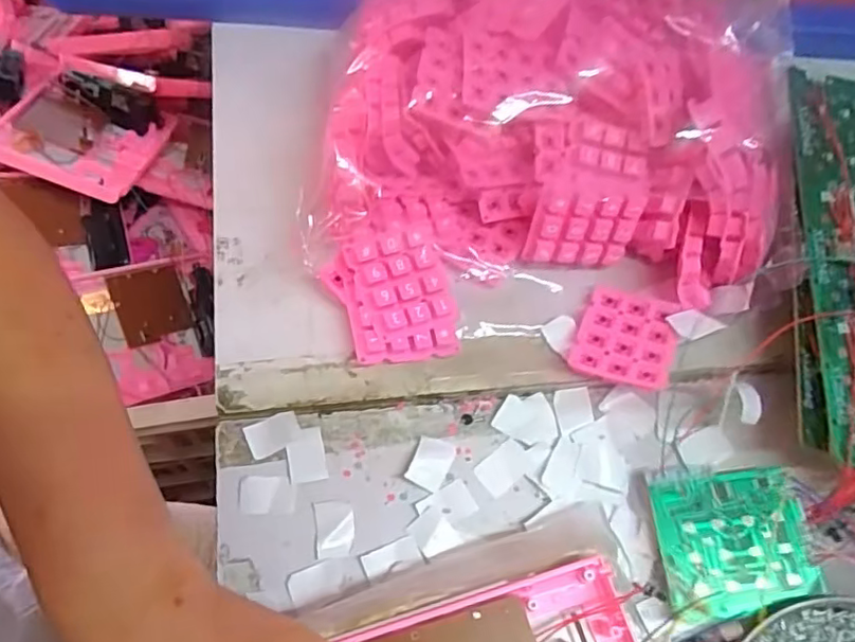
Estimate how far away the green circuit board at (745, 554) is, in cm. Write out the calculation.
Edges: (718, 471), (751, 615)
Physical size ≈ 7.4 cm
Apparent size = √((751 - 718)² + (615 - 471)²) = 148 px
Focal length ≈ 650 px
Distance from the camera = focal length × physical size / apparent size = 650 × 7.4 / 148 = 32.5 cm
